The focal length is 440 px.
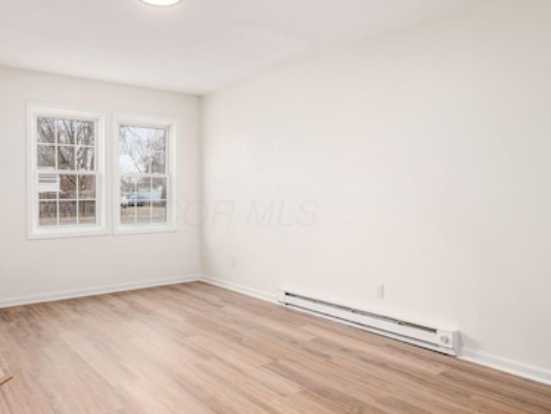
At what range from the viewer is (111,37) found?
3.66 meters

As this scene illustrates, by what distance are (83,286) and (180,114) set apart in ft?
8.49

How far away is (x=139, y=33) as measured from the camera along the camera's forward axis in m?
3.59

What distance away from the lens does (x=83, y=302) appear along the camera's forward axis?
15.3 feet

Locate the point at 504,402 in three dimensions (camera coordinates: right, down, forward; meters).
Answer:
(1.32, 1.15, 2.72)

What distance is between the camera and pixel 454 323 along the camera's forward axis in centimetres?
350

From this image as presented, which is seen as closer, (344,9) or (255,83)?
(344,9)

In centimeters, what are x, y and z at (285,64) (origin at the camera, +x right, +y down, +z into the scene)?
(8, -152, 468)

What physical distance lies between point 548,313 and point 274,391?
185 cm

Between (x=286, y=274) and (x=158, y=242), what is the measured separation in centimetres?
188

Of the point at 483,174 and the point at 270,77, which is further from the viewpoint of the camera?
the point at 270,77

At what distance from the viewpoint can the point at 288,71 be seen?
4778mm

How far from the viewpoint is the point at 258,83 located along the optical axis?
5134mm

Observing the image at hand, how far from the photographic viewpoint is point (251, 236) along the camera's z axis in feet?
17.4

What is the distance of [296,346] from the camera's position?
3.53 metres

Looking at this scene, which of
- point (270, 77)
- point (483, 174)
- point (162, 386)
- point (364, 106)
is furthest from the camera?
point (270, 77)

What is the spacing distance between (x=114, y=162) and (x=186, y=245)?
4.97ft

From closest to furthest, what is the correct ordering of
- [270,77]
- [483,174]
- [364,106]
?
[483,174]
[364,106]
[270,77]

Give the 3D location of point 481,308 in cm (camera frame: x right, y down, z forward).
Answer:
(146, 74, 335)

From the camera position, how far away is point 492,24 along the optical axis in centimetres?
326

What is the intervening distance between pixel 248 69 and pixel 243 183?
1340mm

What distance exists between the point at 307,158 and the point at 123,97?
97.7 inches

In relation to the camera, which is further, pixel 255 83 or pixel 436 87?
pixel 255 83
